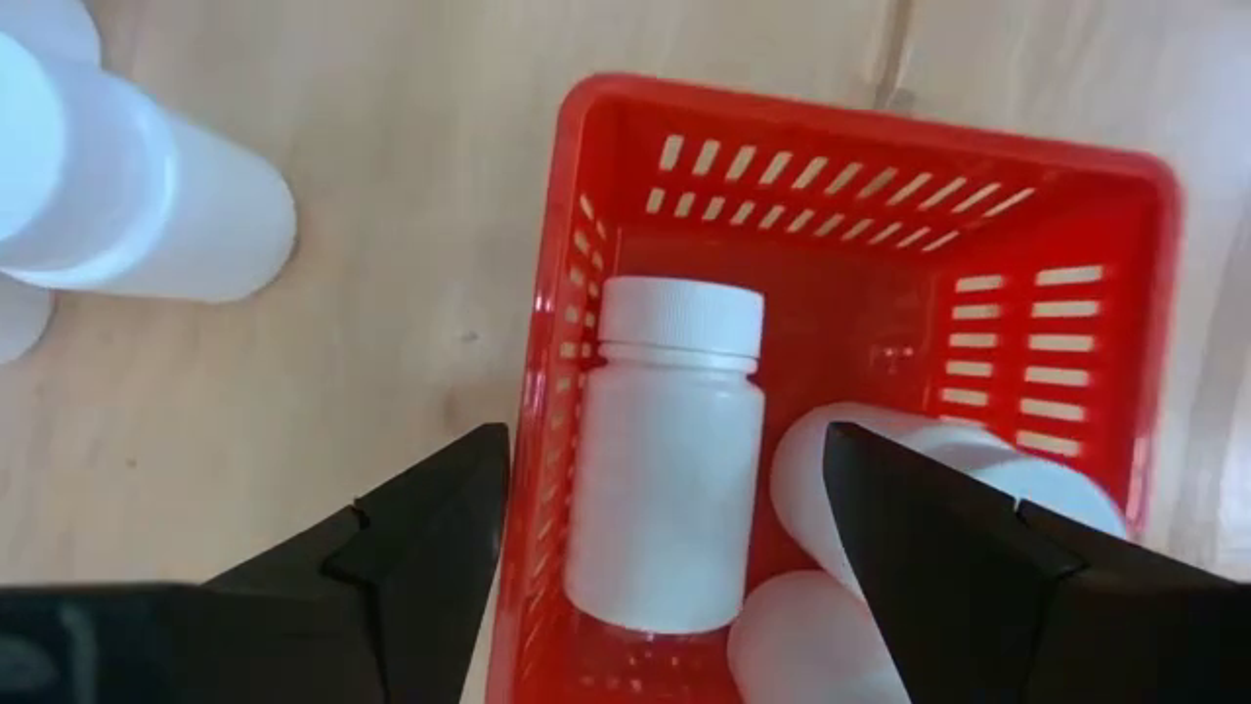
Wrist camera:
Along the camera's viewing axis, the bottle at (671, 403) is 5 inches out.
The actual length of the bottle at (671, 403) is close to 3 inches.
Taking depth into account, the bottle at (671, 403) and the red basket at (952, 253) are 3 inches apart.
